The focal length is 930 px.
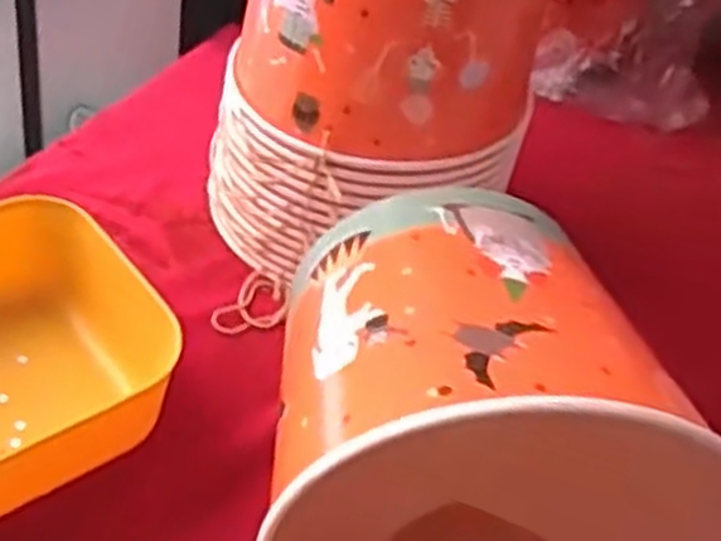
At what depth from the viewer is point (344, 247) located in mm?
389

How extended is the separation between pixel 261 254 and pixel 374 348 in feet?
0.655

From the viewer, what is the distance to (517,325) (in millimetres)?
325

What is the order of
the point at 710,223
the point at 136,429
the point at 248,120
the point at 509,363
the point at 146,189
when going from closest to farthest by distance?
the point at 509,363 → the point at 136,429 → the point at 248,120 → the point at 146,189 → the point at 710,223

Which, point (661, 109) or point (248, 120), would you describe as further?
point (661, 109)

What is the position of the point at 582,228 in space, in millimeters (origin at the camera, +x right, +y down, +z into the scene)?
(160, -34, 748)

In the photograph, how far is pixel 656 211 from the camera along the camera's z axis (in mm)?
722

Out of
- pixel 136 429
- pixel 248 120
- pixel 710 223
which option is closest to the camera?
pixel 136 429

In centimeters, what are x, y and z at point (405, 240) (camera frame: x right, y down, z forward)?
(1.6, -1.2, 37.4)

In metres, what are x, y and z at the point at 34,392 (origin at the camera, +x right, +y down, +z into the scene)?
(-0.160, 0.061, 0.445)

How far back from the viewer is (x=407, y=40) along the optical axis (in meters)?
0.424

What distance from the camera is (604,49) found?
0.685 m

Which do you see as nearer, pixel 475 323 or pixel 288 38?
pixel 475 323

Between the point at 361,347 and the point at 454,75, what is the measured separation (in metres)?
0.165

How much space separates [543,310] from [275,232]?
19.8 centimetres

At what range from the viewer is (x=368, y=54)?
42.8 cm

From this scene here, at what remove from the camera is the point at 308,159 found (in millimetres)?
463

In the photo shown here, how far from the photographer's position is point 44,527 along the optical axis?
397mm

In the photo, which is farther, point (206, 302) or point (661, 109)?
point (661, 109)

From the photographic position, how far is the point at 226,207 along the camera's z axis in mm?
526

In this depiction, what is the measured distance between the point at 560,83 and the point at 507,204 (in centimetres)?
33.0

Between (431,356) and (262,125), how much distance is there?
20.5 centimetres

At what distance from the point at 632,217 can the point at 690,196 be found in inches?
1.64
